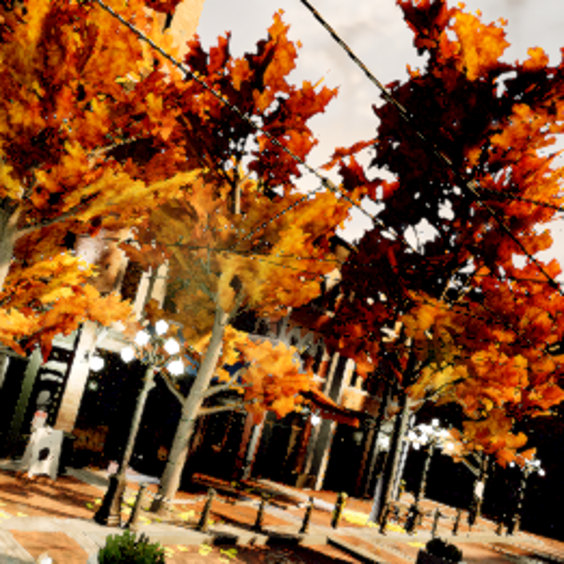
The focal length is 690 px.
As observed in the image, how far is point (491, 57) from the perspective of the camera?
21.6 meters

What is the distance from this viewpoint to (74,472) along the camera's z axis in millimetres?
15583

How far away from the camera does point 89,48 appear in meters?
9.18

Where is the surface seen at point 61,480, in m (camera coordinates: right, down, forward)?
(-4.83, 4.32, 14.26)

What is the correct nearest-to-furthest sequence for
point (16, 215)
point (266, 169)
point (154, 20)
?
point (16, 215) → point (154, 20) → point (266, 169)

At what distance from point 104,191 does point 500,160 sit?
1511cm

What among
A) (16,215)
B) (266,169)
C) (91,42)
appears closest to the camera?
(91,42)

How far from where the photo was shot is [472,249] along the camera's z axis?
826 inches

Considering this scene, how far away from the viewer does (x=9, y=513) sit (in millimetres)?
10488

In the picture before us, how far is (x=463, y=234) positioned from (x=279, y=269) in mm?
9004

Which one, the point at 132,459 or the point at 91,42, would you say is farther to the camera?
the point at 132,459

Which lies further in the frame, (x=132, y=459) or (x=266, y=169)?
(x=132, y=459)

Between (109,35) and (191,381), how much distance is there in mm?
11874

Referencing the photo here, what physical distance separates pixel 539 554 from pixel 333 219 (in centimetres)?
2034

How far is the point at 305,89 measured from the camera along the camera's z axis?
14515mm

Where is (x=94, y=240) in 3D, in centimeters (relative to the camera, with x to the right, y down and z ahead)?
(-445, -94, 1566)

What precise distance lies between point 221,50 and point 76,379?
7924mm

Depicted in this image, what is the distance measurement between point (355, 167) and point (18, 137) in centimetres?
1889

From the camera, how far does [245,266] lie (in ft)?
44.9

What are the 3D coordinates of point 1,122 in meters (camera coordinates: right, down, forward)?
(-3.83, -2.16, 8.99)

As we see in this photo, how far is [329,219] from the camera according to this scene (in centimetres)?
1412

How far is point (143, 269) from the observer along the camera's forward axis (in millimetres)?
16092
